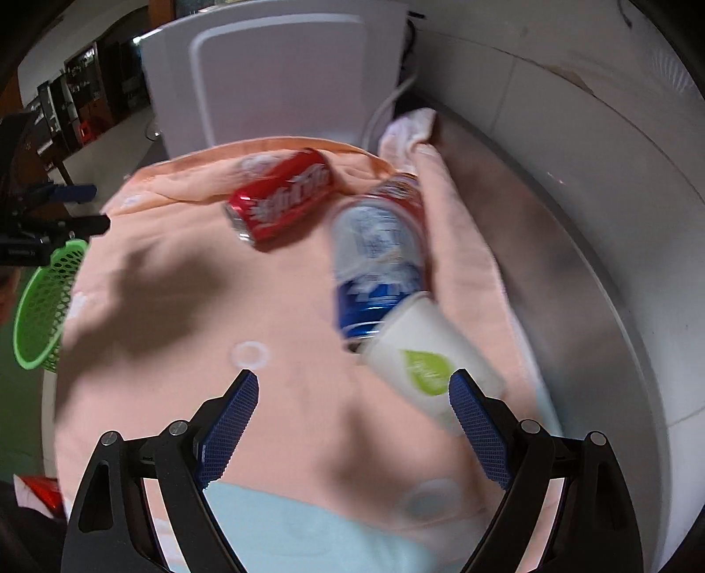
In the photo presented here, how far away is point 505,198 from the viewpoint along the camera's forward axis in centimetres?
20.6

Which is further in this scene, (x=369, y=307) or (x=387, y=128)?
(x=387, y=128)

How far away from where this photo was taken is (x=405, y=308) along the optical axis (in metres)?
0.154

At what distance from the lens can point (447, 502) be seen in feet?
0.492

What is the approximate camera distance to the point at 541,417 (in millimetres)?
162

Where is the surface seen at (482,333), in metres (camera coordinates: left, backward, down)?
(-0.107, -0.202, 0.028)

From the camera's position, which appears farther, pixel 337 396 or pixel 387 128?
pixel 387 128

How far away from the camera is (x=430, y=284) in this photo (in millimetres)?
223

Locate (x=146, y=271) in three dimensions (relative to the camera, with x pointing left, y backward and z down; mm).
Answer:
(227, -236, -31)

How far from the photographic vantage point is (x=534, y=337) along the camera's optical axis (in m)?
0.197

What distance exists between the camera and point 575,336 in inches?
6.01

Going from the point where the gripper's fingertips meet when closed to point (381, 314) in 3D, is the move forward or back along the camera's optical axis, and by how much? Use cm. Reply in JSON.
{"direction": "forward", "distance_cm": 2.9}

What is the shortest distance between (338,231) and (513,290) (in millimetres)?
166

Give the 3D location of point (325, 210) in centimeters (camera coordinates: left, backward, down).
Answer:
(2.9, -28.2, -9.6)

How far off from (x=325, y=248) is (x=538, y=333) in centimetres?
21.4

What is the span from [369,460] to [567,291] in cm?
19.4

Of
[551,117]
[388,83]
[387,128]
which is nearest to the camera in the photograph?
[551,117]

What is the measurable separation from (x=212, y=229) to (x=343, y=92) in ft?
0.717

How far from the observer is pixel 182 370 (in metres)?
0.189

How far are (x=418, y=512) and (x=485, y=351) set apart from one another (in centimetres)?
13.6

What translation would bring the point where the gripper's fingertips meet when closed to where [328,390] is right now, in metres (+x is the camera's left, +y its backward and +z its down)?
(0.019, -0.064, 0.031)

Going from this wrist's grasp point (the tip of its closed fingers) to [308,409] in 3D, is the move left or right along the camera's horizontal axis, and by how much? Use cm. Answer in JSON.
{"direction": "left", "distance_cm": 3.3}

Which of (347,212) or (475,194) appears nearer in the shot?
(347,212)

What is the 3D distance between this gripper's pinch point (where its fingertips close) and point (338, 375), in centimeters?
7.5

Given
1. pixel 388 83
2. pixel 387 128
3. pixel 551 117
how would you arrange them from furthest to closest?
pixel 387 128, pixel 388 83, pixel 551 117

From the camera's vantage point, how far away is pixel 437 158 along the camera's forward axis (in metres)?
0.256

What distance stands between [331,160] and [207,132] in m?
0.157
